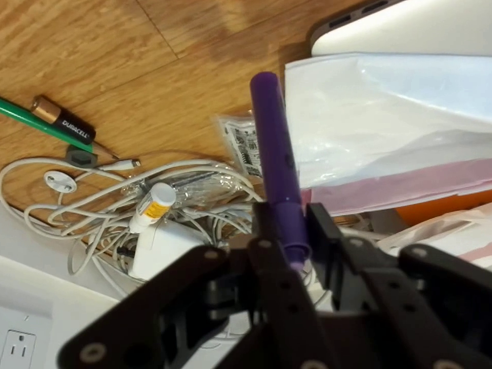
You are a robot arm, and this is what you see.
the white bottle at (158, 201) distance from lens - 341 mm.
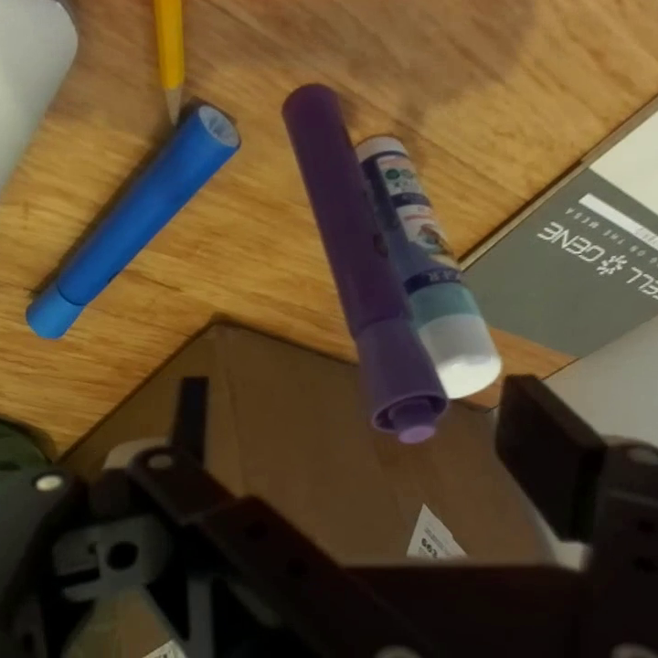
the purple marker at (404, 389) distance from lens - 154 mm.
